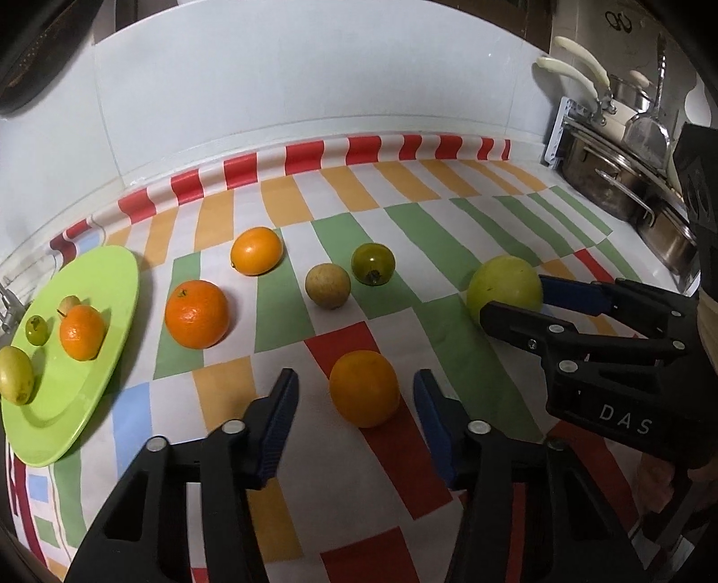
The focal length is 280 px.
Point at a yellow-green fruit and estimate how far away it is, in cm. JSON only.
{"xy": [327, 284], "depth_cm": 15.6}
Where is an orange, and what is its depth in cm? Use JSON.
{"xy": [365, 393], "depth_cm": 11.1}
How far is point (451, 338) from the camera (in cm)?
15.7
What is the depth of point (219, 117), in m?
0.227
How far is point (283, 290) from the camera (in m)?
0.179
